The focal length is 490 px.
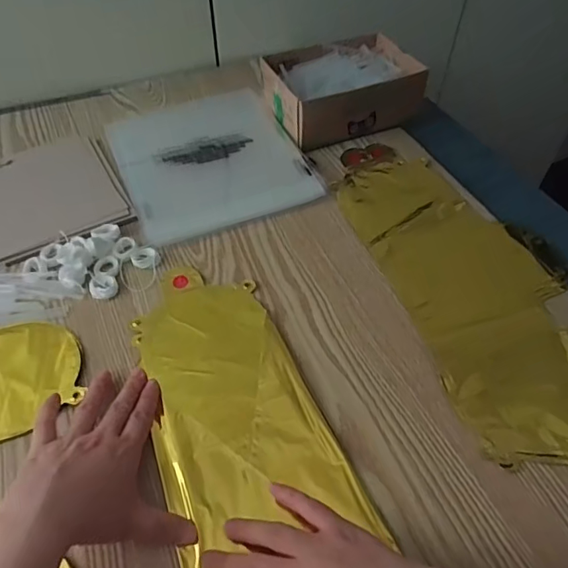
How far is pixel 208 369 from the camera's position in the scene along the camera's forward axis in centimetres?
42.5

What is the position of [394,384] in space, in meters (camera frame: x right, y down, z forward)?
(0.096, 0.088, 0.422)

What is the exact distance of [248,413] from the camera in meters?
0.398

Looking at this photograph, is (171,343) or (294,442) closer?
(294,442)

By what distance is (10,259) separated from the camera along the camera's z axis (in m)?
0.497

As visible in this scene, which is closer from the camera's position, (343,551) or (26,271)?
(343,551)

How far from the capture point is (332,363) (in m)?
0.432

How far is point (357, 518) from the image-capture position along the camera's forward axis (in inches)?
13.64

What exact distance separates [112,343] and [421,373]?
279 mm

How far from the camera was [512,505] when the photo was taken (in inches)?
14.18

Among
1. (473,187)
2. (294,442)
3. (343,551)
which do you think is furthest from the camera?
(473,187)

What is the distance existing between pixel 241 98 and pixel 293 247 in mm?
273

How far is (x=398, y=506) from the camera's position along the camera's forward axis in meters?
0.359

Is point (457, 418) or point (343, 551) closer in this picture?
point (343, 551)

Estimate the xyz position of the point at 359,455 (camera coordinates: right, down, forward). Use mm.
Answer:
(60, 135, 382)

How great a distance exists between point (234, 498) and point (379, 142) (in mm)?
479

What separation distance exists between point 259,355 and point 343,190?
247 mm

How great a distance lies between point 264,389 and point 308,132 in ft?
1.116

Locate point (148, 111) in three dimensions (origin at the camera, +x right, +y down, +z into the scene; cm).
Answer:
(-18.8, -23.9, 67.4)

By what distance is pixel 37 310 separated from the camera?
46.9cm

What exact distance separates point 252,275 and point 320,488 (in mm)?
220

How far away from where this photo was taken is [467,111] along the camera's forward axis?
4.296ft

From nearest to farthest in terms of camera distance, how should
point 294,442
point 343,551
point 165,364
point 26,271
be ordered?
point 343,551, point 294,442, point 165,364, point 26,271
